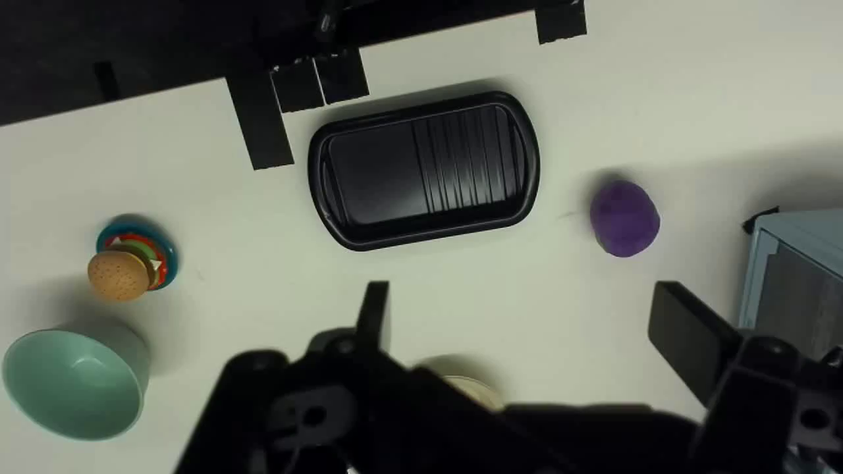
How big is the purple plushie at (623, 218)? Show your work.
Real span ≈ 8.7 cm
Edges: (606, 184), (640, 252)
Span in pixels = √((640 - 606)² + (252 - 184)²) = 76 px
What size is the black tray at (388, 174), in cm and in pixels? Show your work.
Real span ≈ 26.6 cm
Edges: (311, 195), (539, 151)
Span in pixels = √((539 - 311)² + (195 - 151)²) = 232 px
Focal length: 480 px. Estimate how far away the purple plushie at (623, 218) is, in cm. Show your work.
Distance from the camera = focal length × real span / span in pixels = 480 × 8.7 / 76 = 54.9 cm
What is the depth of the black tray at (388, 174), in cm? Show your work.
Distance from the camera = focal length × real span / span in pixels = 480 × 26.6 / 232 = 55.0 cm
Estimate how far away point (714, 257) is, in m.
0.608
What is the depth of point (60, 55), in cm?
131.2
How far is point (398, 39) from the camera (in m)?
0.521
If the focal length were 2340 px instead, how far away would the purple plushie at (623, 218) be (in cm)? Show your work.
Distance from the camera = focal length × real span / span in pixels = 2340 × 8.7 / 76 = 267.9 cm
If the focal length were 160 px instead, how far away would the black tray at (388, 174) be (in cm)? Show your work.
Distance from the camera = focal length × real span / span in pixels = 160 × 26.6 / 232 = 18.3 cm
